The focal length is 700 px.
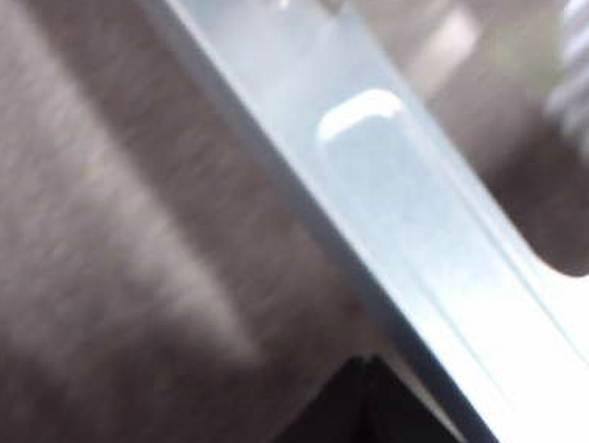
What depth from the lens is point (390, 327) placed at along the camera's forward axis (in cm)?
9.3

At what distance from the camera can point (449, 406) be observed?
0.093m

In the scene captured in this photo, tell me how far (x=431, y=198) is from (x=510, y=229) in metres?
0.014

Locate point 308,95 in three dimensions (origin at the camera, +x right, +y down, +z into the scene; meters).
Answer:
(0.002, -0.017, 0.095)

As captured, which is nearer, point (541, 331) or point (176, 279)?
point (541, 331)

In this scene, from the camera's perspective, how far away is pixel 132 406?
125mm

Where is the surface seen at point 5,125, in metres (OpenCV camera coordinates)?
(-0.051, -0.017, 0.133)

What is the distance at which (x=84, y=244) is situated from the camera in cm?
13.2

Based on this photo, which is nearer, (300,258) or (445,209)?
(445,209)

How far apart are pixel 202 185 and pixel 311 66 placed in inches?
2.27

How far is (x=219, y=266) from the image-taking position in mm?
144

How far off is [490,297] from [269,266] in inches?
2.46

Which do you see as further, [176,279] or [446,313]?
[176,279]

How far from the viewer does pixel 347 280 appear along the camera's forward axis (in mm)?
95

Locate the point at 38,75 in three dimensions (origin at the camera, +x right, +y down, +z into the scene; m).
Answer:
(-0.048, -0.027, 0.139)

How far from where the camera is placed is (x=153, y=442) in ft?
0.409

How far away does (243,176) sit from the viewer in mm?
155

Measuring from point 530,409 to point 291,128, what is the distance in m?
0.050

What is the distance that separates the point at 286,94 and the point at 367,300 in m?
0.030

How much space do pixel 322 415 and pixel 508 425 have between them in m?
0.028

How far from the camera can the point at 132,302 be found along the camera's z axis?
0.434 feet
